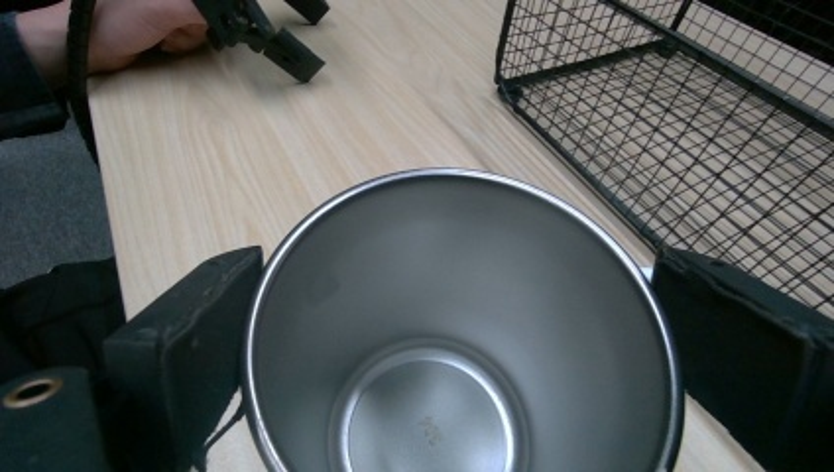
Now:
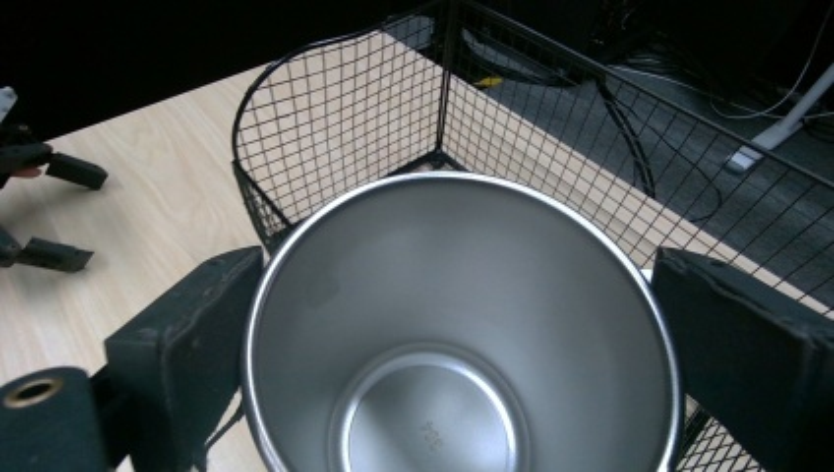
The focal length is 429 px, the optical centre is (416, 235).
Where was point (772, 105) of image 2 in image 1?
out of view
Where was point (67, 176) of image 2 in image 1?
[295, 3]
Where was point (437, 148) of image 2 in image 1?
[668, 35]
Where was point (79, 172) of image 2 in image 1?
[307, 2]
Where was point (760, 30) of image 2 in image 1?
out of view
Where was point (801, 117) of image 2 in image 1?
out of view
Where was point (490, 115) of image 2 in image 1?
[717, 18]
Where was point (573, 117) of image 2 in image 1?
hidden
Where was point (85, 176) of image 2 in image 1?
[310, 6]
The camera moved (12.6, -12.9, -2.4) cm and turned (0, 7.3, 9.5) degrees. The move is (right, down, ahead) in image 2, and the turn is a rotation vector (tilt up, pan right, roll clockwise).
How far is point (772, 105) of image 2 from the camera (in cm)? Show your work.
Match in image 1: out of view, so can't triangulate
Depth ~ 155.4 cm
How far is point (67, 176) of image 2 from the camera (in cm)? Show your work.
Match in image 1: (295, 3)
Lens distortion: small
Without the rotation = (295, 3) rotated by (0, -7.3, -9.5) degrees = (194, 20)
Disparity in y = 20 - 176 = -156 px
Pixels from centre = 20 - 235 = -215 px
Depth = (focal length * move down - pixels from centre * move ahead) / disparity = (429 * (-12.9) - (-215) * (-2.4)) / (-156) = (-5534.1 - 516) / (-156) = -6050.1 / (-156) = 38.8 cm
